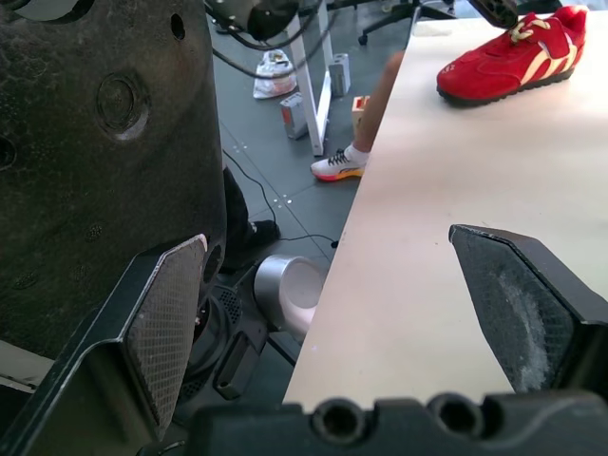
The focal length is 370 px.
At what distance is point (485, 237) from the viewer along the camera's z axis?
0.286 ft

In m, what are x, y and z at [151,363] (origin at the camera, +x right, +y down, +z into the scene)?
(-0.028, 0.025, 0.067)

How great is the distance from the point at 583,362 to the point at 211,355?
35.0 centimetres

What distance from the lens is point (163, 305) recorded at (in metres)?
0.074

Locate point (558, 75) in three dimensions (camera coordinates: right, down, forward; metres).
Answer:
(0.279, -0.164, 0.393)

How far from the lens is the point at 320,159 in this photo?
148.2 cm

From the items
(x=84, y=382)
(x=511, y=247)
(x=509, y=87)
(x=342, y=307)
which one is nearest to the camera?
(x=84, y=382)

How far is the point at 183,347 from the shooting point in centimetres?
8.3

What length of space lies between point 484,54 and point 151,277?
0.459 m

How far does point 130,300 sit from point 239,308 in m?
0.358

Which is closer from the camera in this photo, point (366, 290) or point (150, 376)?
point (150, 376)

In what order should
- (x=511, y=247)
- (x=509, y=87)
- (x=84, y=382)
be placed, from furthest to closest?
(x=509, y=87) → (x=511, y=247) → (x=84, y=382)

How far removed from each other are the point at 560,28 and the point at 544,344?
0.435 m

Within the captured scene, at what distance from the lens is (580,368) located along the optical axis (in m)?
0.060

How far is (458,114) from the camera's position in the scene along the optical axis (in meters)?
0.409

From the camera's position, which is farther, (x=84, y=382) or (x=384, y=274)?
(x=384, y=274)

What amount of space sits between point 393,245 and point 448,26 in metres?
0.443

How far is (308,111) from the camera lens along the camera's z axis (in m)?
1.406

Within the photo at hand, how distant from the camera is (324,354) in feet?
0.831

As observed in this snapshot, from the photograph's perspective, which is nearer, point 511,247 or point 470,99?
point 511,247

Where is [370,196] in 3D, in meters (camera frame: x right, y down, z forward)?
(0.064, -0.029, 0.351)

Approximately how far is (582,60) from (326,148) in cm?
113.9

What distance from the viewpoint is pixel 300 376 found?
9.71 inches
